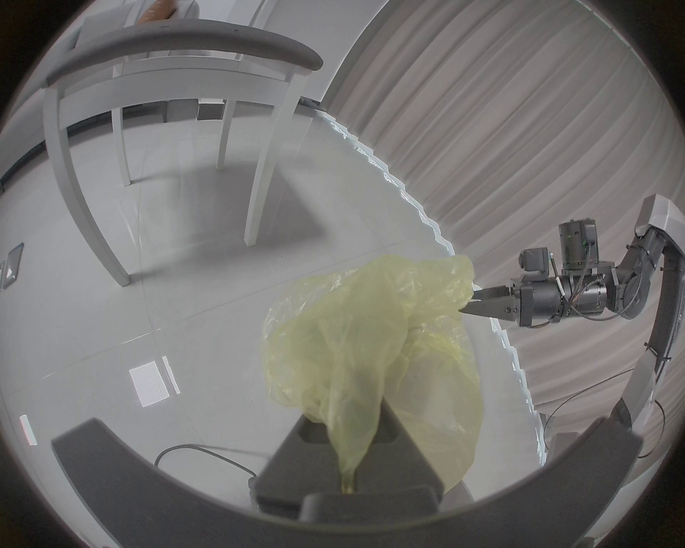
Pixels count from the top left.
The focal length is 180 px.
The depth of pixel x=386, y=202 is 1052 mm.
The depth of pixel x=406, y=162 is 1213 mm.
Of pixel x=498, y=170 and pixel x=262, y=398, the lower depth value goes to pixel x=262, y=398.
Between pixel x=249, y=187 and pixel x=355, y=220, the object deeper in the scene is pixel x=355, y=220.
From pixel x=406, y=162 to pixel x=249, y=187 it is 1159 mm.
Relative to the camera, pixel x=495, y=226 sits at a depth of 922 mm.
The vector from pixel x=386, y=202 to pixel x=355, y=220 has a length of 392 mm.
